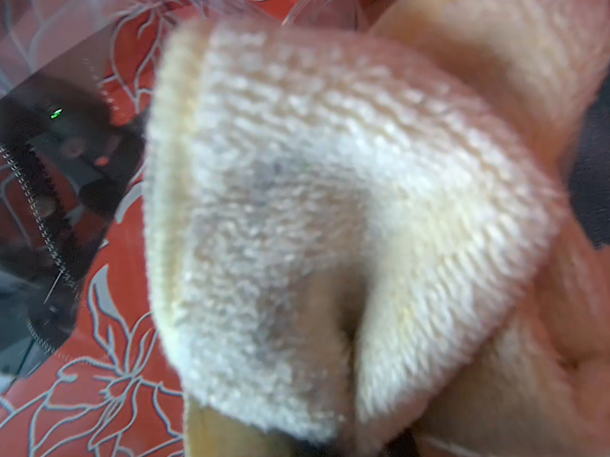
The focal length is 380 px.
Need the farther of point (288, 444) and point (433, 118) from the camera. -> Point (288, 444)
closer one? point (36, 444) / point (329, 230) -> Point (329, 230)
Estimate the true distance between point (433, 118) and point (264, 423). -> About 2.3 inches
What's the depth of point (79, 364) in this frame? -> About 30.1 inches
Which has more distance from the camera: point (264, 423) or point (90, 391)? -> Point (90, 391)
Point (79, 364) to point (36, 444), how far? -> About 5.1 inches
